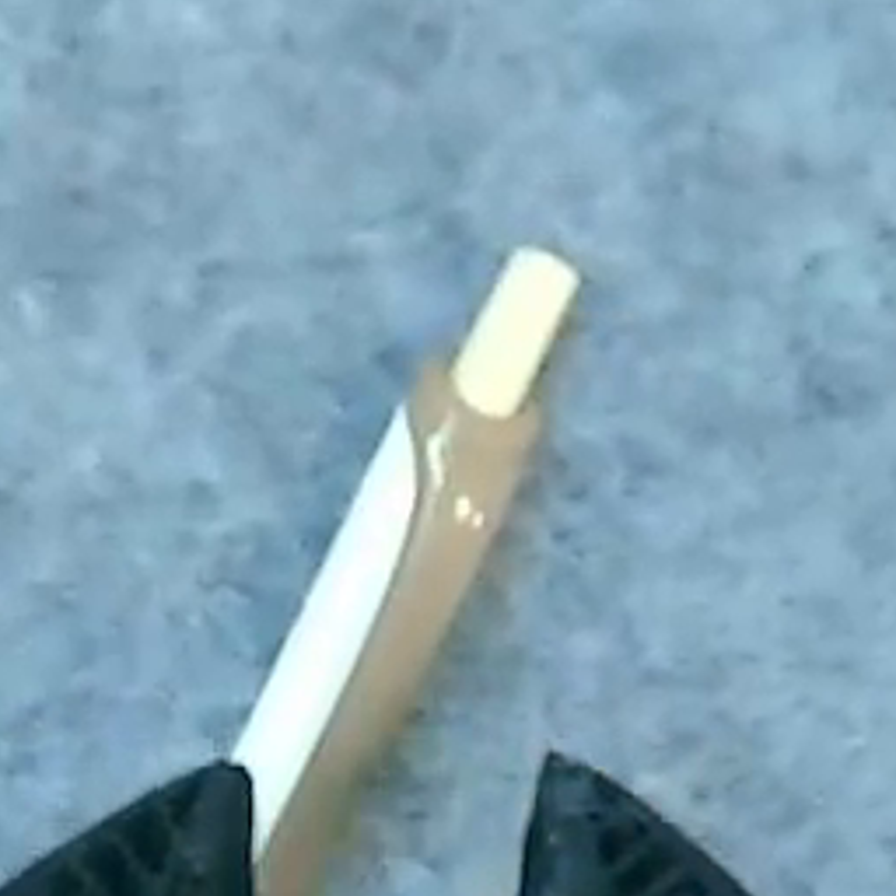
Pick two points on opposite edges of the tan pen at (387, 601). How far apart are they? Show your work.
True size ≈ 1.2 cm
Endpoints: (321, 569), (446, 630)
Size in the image = √((446 − 321)² + (630 − 569)²) = 139 px
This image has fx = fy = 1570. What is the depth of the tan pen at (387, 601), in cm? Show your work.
Depth = focal length × true size / size in the image = 1570 × 1.2 / 139 = 13.6 cm
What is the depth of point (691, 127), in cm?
12.0
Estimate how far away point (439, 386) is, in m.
0.127
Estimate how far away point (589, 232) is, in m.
0.124
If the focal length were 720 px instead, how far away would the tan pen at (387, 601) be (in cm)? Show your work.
Depth = focal length × true size / size in the image = 720 × 1.2 / 139 = 6.2 cm
